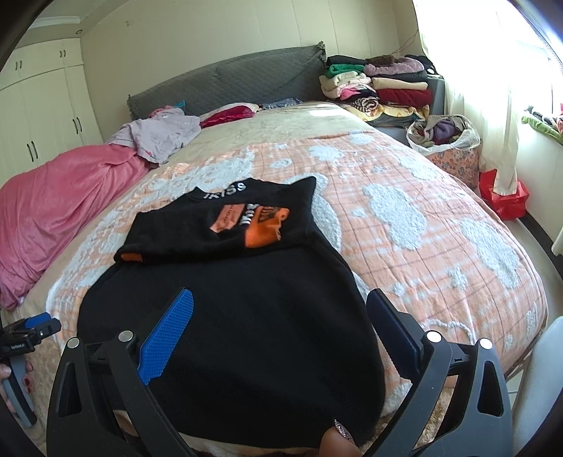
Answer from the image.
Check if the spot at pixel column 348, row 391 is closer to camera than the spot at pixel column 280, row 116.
Yes.
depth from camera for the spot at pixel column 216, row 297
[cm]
Looks like 23.6 centimetres.
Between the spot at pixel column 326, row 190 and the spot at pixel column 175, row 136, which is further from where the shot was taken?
The spot at pixel column 175, row 136 is more distant.
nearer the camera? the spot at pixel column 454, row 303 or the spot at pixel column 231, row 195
The closer one is the spot at pixel column 454, row 303.
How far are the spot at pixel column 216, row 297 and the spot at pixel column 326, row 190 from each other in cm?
~27.5 centimetres
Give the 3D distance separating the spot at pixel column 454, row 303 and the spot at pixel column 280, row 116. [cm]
Best guess: 128.5 centimetres.
